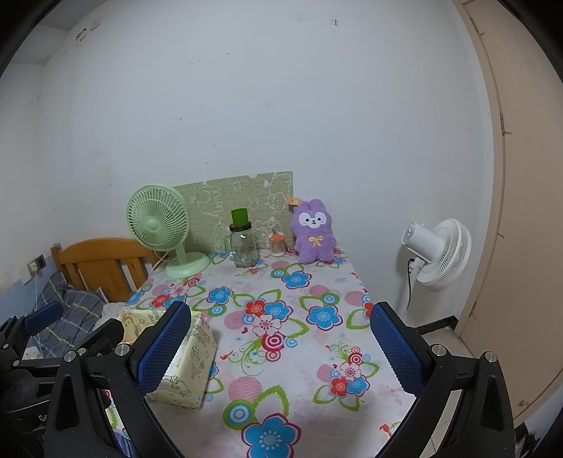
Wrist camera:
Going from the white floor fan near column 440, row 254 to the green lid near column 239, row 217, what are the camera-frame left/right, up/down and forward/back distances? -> 27.8in left, then 4.7in up, then 1.5in forward
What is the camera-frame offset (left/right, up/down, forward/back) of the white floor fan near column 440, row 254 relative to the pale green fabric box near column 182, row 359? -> 28.4in right, then 4.9in up, then 14.5in forward
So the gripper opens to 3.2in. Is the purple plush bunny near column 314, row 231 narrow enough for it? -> no
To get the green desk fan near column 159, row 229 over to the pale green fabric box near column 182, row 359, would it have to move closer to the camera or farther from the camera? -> closer
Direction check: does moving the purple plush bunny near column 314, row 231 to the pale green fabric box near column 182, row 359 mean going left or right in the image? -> left
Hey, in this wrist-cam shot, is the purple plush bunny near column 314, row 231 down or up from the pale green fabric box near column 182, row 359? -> up
